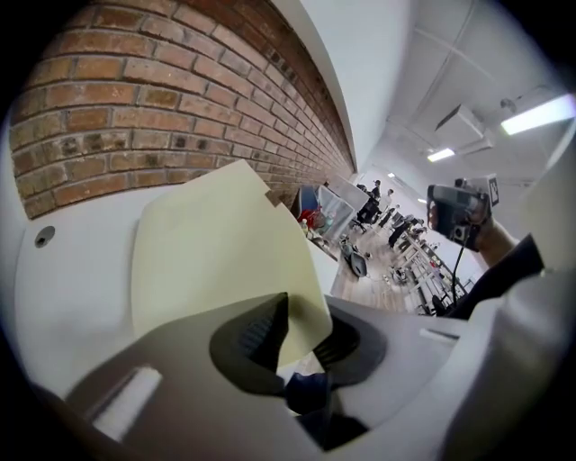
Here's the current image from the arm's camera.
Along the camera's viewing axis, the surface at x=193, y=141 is 0.337 meters out.
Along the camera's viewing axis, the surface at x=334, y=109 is 0.804 meters out.
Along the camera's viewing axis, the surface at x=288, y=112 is 0.555 meters out.
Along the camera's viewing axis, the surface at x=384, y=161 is 3.600 meters out.
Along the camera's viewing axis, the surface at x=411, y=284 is 2.644 meters out.
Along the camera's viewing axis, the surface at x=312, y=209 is 1.227 meters out.
